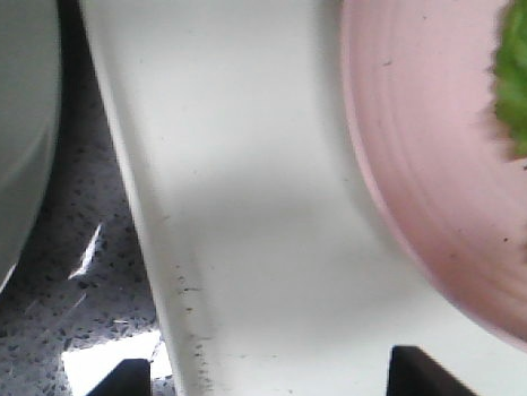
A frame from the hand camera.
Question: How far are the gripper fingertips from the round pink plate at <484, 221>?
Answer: 0.109 metres

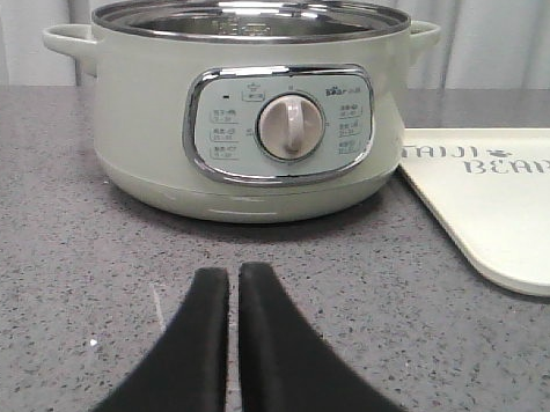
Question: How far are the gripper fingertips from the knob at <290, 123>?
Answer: 0.222 metres

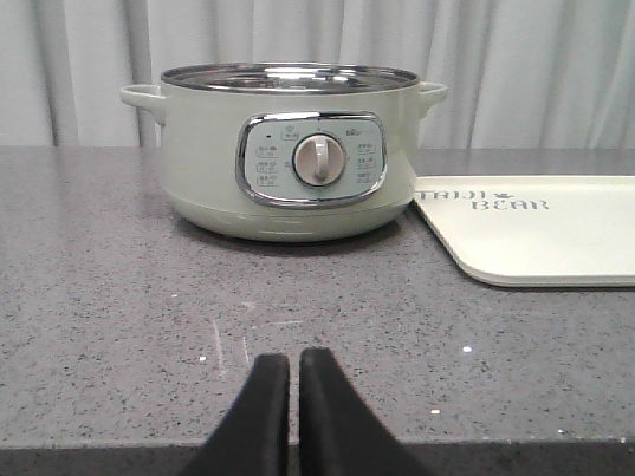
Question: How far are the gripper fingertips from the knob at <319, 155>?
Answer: 0.334 metres

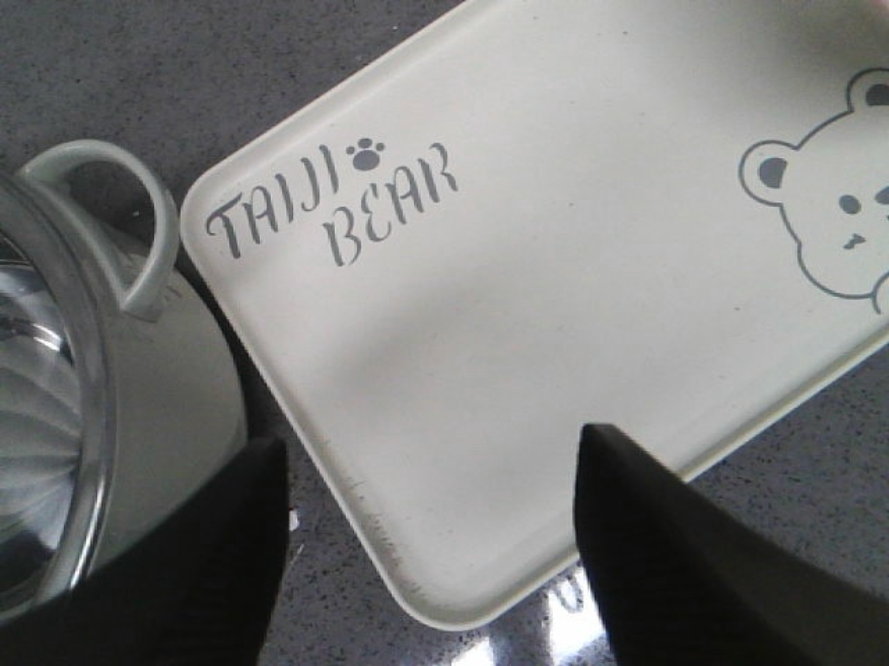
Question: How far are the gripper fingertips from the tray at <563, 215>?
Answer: 0.259 metres

